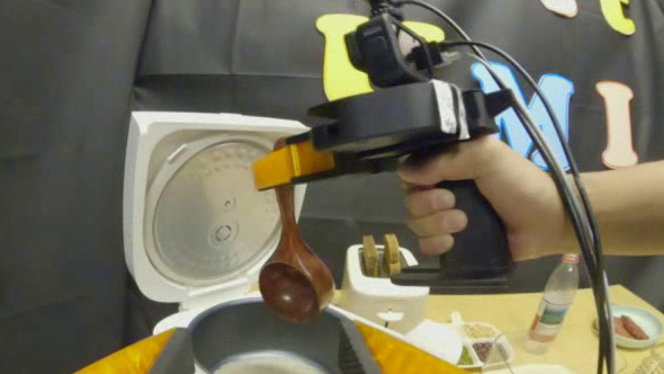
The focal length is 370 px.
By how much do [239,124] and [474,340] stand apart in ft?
2.212

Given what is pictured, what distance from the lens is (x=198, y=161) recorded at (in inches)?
14.55

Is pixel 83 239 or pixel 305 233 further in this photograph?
pixel 305 233

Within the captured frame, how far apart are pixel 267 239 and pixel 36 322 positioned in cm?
62.7

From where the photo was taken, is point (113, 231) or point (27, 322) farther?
point (113, 231)

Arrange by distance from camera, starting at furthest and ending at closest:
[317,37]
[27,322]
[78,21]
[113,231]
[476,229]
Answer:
[317,37] > [113,231] > [78,21] > [27,322] > [476,229]

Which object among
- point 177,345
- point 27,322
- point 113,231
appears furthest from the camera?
point 113,231

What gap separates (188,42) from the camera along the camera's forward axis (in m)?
0.914

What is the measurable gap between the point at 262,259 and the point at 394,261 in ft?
0.836

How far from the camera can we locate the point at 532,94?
948 mm

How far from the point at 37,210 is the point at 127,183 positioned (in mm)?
518

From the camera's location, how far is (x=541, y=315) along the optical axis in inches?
23.21

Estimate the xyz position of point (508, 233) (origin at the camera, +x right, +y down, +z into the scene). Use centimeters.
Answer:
(11.3, 3.3, 20.7)

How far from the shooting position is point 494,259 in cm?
19.9

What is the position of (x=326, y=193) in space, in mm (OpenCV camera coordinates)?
(-13, 19, 984)

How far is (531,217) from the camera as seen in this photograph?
195 mm

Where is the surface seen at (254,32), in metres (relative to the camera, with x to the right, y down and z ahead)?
(-0.204, -0.506, 0.925)

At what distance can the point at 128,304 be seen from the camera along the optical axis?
0.881 meters

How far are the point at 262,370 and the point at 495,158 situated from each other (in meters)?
0.462

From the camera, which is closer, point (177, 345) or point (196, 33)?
point (177, 345)

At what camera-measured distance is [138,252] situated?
34.0 centimetres

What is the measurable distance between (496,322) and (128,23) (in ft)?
4.345

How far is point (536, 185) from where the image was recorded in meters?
0.191
